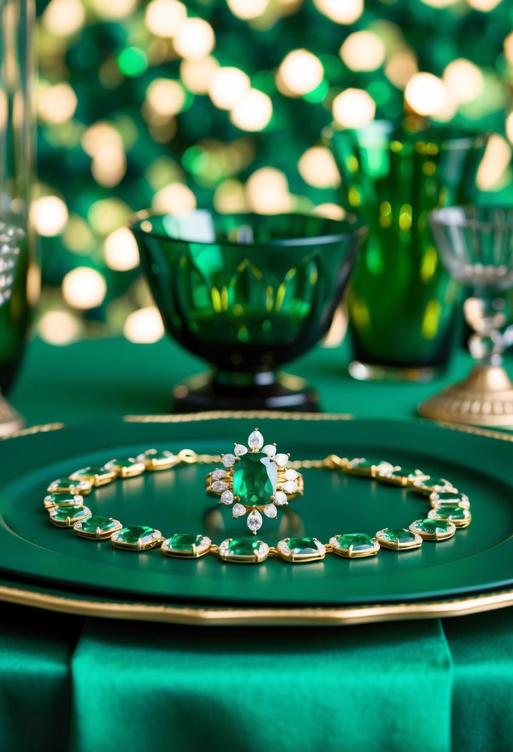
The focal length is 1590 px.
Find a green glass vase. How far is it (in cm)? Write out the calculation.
Location: (402, 243)
Edge pixels: (400, 376), (405, 128)
Size in the image = √((405 − 400)² + (376 − 128)²) = 248 px
Real size ≈ 13.5 cm
Depth = focal length × real size ÷ size in the image = 1590 × 13.5 ÷ 248 = 86.6 cm
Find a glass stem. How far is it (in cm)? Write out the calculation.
Location: (486, 327)
Edge pixels: (481, 290), (489, 365)
Size in the image = √((489 − 481)² + (365 − 290)²) = 75 px
Real size ≈ 3.8 cm
Depth = focal length × real size ÷ size in the image = 1590 × 3.8 ÷ 75 = 80.6 cm
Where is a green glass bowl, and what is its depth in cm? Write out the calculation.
Location: (247, 298)
Edge pixels: (240, 214), (251, 408)
Size in the image = √((251 − 240)² + (408 − 214)²) = 194 px
Real size ≈ 9.5 cm
Depth = focal length × real size ÷ size in the image = 1590 × 9.5 ÷ 194 = 77.9 cm
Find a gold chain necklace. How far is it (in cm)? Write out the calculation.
Location: (251, 548)
Edge pixels: (46, 506), (471, 518)
Size in the image = √((471 − 46)² + (518 − 506)²) = 425 px
Real size ≈ 15.9 cm
Depth = focal length × real size ÷ size in the image = 1590 × 15.9 ÷ 425 = 59.5 cm
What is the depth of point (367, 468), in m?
0.660
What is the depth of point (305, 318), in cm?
78.0
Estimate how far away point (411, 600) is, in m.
0.529
